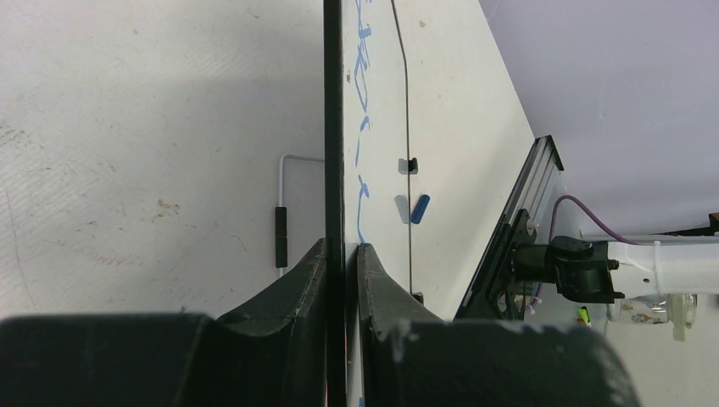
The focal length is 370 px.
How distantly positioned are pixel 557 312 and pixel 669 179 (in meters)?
0.327

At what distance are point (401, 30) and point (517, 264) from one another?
1.287 ft

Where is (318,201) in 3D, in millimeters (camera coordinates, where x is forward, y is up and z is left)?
(354, 7, 38)

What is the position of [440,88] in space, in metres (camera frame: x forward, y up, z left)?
(0.505, 0.165, -0.114)

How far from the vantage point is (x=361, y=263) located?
11.6 cm

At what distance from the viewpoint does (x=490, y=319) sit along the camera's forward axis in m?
0.549

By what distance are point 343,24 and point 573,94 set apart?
0.693 m

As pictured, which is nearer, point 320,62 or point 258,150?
point 258,150

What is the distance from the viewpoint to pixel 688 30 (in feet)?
1.729

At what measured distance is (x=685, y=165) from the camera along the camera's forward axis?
2.149ft

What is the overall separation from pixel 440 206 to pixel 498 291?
0.188 metres

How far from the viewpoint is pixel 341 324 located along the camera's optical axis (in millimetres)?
115

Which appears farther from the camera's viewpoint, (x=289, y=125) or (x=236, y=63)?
(x=289, y=125)

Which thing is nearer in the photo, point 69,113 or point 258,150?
point 69,113

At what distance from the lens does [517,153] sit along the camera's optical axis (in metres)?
0.662

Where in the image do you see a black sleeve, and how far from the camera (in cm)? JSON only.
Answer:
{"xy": [281, 233], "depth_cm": 32.2}

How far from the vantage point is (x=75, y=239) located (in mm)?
227

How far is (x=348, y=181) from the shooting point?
0.125 m
